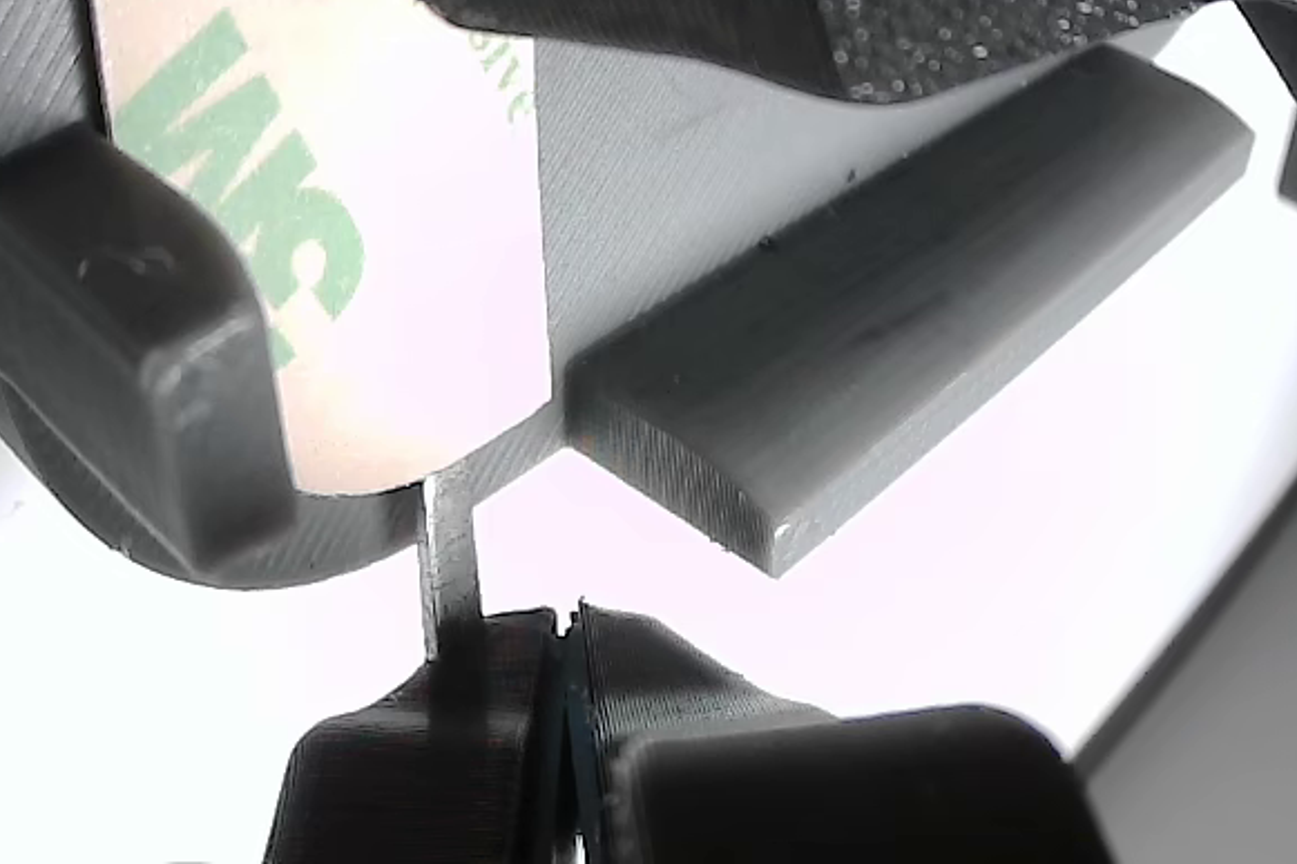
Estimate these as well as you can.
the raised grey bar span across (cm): 2.3
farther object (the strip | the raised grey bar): raised grey bar
